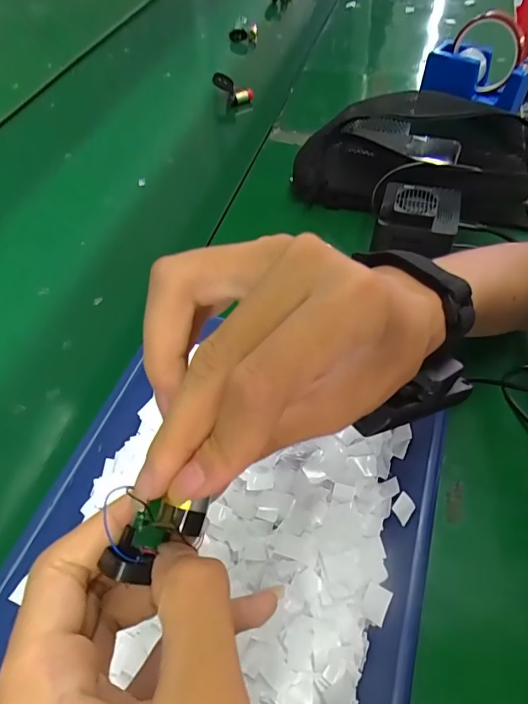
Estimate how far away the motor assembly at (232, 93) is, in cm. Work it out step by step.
Endpoints: (212, 78), (252, 100)
Actual size ≈ 7.0 cm
Size in pixels = √((252 - 212)² + (100 - 78)²) = 46 px
Focal length ≈ 430 px
Depth = focal length × actual size / size in pixels = 430 × 7.0 / 46 = 65.4 cm
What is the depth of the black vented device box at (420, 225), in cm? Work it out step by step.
Endpoints: (377, 216), (458, 225)
Actual size ≈ 8.5 cm
Size in pixels = √((458 - 377)² + (225 - 216)²) = 81 px
Depth = focal length × actual size / size in pixels = 430 × 8.5 / 81 = 45.1 cm
